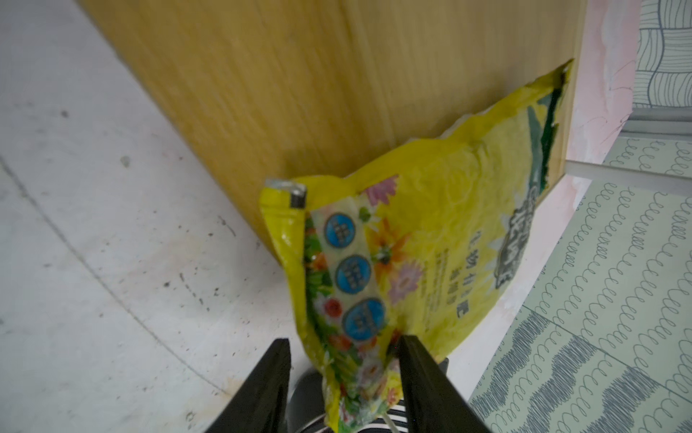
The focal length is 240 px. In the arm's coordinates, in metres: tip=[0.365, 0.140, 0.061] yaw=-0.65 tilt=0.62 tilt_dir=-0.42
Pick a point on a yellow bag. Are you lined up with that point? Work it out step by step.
Yellow bag: at (430, 225)
Spot straight below the gripper: (344, 350)
Error right in the picture ≈ 0.018 m
Error up in the picture ≈ 0.053 m
Picture right, in the arm's axes = (cos(yaw), sin(yaw)) = (cos(-0.65), sin(-0.65)) = (0.796, -0.605)
Picture up, in the arm's axes = (-sin(yaw), cos(yaw)) = (0.605, 0.796)
Move = error right * picture right + error up * picture up = 0.018 * (0.796, -0.605) + 0.053 * (0.605, 0.796) = (0.046, 0.031) m
New position = tip + move = (0.365, 0.140) + (0.046, 0.031) = (0.411, 0.171) m
Length of the move = sqrt(0.046^2 + 0.031^2) = 0.055 m
Lined up (within 0.02 m)? 0.055 >= 0.02, so no
